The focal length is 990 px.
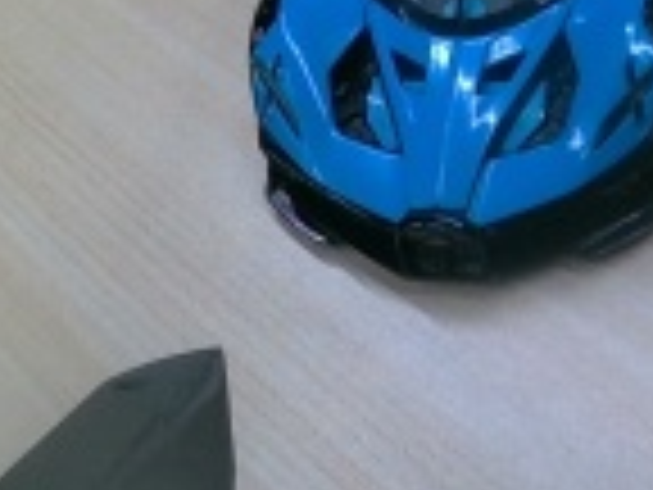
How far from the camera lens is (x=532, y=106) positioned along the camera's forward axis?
0.480 ft

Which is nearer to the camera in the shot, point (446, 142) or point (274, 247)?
point (446, 142)

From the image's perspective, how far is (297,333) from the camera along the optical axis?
0.526 ft

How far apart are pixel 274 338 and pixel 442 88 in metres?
0.047

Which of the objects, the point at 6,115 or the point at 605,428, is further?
the point at 6,115

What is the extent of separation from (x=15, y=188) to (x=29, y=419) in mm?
48

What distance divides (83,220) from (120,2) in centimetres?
5.3

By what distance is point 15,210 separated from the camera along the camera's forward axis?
0.190m

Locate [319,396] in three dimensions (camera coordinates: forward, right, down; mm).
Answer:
(153, -1, 23)

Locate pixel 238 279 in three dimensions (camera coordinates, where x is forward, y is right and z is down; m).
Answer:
(0.169, -0.014, 0.006)

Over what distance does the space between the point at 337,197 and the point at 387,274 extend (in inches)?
0.65

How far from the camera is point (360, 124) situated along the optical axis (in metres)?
0.157

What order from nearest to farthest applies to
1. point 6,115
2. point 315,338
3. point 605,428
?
point 605,428 → point 315,338 → point 6,115

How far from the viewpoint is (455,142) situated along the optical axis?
5.81 inches

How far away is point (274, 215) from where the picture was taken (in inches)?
6.86

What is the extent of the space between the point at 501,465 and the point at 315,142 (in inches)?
2.23

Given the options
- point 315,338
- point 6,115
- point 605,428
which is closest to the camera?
point 605,428

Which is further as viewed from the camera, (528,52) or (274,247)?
(274,247)

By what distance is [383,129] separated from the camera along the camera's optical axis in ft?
0.508

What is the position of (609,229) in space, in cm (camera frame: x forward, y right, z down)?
(14.8, 4.3, -0.3)

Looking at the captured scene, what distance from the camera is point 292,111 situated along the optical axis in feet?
0.518

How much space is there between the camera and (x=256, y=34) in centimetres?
16.2

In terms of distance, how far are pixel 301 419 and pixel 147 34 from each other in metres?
0.091
